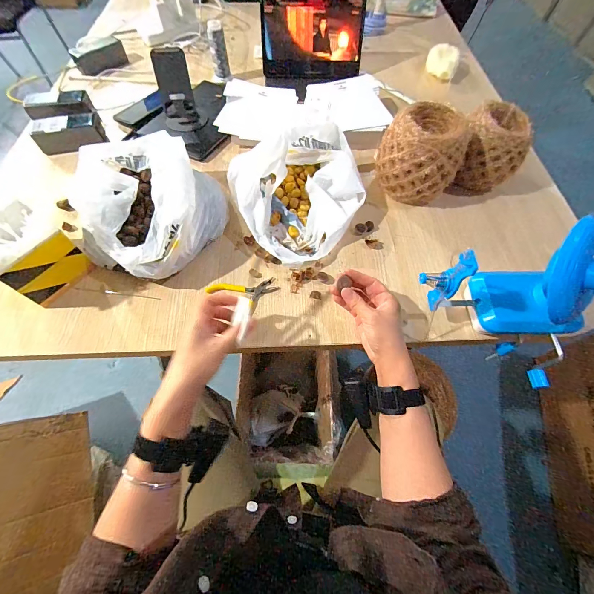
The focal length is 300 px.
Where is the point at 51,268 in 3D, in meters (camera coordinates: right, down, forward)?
(-0.382, -0.044, 0.471)

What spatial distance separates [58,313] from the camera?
48.5 cm

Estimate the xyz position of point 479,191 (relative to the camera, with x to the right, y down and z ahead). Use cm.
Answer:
(37.8, -21.9, 62.6)

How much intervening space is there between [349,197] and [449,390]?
31.45 inches

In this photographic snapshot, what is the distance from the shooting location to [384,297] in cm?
44.9

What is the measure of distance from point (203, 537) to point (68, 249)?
450mm

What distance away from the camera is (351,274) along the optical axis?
1.485 ft

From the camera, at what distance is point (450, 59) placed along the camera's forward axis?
0.825m

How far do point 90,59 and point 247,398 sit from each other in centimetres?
105.3

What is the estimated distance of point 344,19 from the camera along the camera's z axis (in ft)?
2.531

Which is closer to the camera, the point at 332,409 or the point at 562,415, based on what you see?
the point at 332,409

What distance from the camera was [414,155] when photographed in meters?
0.526

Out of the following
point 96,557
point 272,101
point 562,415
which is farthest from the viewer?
point 562,415

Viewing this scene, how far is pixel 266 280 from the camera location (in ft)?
1.726

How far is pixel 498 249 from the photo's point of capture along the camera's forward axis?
1.878 ft

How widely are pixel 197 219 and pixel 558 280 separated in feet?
1.768

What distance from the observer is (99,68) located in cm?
85.2

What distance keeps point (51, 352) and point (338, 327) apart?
0.441m

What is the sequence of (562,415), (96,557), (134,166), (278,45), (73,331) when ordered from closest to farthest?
(96,557) < (73,331) < (134,166) < (278,45) < (562,415)

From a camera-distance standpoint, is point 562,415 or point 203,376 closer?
point 203,376

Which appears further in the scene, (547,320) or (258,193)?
(258,193)

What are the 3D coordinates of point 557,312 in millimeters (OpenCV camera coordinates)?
(351, 21, 407)

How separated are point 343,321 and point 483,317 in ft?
0.681
